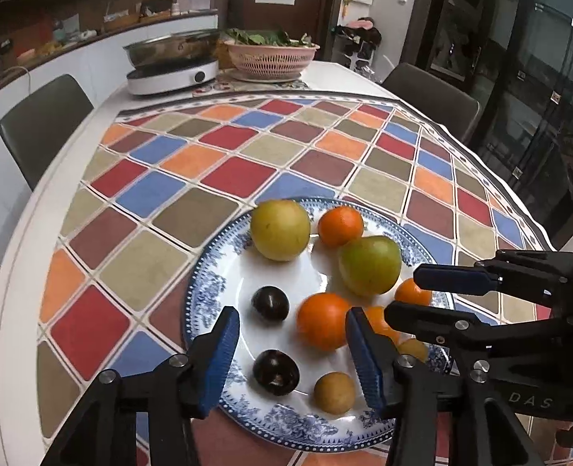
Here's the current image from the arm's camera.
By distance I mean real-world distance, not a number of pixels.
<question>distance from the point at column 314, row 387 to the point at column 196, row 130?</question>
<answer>The distance separating the point at column 314, row 387 and the point at column 196, row 130 is roughly 38.0 centimeters.</answer>
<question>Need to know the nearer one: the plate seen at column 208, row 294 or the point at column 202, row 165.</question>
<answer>Between the plate seen at column 208, row 294 and the point at column 202, row 165, the one that comes first in depth is the plate seen at column 208, row 294.</answer>
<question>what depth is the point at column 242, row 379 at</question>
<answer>From the lens, the point at column 242, row 379 is about 13.9 centimeters away.</answer>
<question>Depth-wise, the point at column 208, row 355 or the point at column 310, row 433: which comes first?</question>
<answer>Of the point at column 310, row 433 and the point at column 208, row 355, the one nearer the lens is the point at column 208, row 355.</answer>
